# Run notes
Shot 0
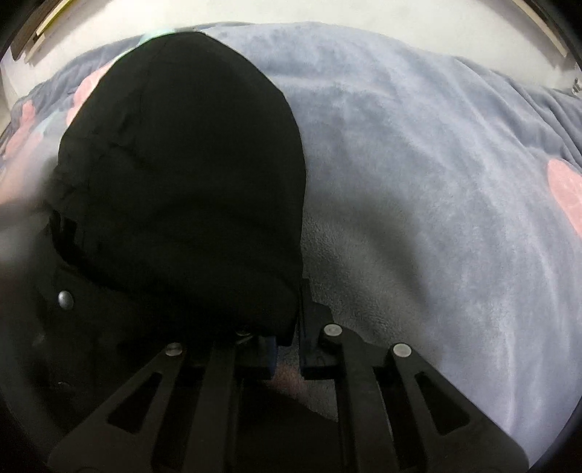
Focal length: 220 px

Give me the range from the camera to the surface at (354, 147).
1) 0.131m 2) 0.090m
1)
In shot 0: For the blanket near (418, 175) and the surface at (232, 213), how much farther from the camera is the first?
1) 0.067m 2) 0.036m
2)
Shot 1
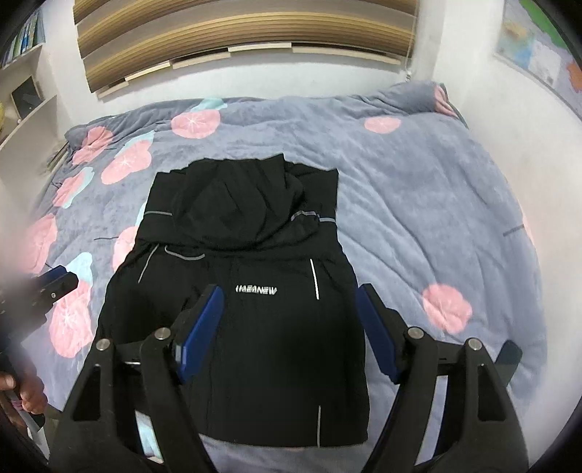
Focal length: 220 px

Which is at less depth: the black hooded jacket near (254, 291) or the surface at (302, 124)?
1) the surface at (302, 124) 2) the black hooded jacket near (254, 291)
2)
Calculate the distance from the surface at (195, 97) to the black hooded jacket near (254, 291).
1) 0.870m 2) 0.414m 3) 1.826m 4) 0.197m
1)
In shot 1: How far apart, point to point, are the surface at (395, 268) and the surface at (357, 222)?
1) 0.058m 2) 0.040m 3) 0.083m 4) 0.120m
4)
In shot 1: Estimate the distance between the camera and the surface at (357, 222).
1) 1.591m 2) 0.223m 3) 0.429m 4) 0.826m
3)
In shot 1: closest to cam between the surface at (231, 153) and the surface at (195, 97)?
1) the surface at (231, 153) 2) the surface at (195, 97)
1)
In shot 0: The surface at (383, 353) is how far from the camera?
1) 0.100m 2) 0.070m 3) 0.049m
2)
